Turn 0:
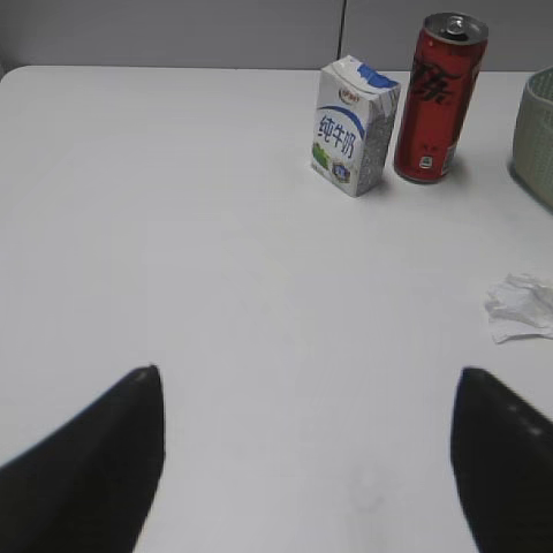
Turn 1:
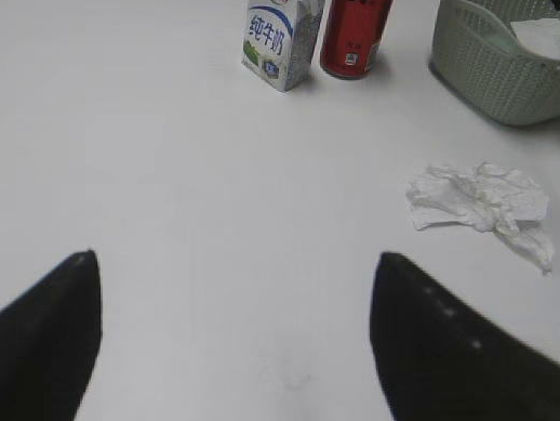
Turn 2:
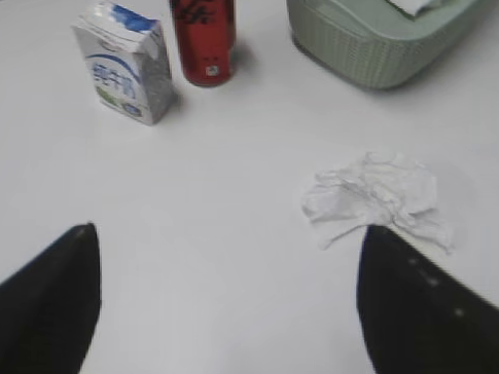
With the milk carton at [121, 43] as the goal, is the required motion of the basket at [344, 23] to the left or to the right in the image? Left
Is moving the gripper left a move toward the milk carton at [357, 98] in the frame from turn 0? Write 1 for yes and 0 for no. 0
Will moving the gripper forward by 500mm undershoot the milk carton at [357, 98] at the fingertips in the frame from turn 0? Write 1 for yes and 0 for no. 0
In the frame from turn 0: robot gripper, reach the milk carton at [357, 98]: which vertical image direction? Up
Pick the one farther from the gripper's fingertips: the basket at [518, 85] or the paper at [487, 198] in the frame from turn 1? The basket
